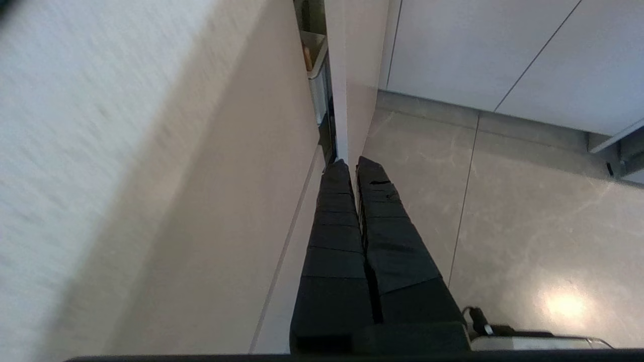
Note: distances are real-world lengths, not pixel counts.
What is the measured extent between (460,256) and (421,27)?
0.612m

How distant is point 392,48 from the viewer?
0.805 meters

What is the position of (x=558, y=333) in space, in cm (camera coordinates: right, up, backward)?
(63.1, -39.1, -85.2)

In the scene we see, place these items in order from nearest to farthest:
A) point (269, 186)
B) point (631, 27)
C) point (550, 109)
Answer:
1. point (269, 186)
2. point (631, 27)
3. point (550, 109)

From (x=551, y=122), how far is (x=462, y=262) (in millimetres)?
465

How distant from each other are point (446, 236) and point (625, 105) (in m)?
0.527

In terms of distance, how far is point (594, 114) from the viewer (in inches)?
32.72

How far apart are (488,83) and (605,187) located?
49.1 cm

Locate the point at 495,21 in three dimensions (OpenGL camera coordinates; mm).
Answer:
(352, 330, -647)

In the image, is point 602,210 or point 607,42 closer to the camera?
point 607,42

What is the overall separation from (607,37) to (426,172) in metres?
0.502

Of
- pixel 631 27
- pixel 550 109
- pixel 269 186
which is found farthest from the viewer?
pixel 550 109

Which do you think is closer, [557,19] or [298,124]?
[298,124]

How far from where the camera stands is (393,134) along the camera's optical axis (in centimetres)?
103.2

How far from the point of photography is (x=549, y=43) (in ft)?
2.166

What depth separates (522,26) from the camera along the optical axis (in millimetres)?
639

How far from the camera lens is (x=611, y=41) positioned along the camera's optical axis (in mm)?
616

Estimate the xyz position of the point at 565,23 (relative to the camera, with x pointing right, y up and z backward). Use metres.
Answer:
(0.465, 0.307, -0.609)

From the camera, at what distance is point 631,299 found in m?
0.859

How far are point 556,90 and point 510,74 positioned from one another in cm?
12.2

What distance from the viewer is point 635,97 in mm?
745

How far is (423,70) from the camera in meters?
0.858

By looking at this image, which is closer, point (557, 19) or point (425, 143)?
point (557, 19)
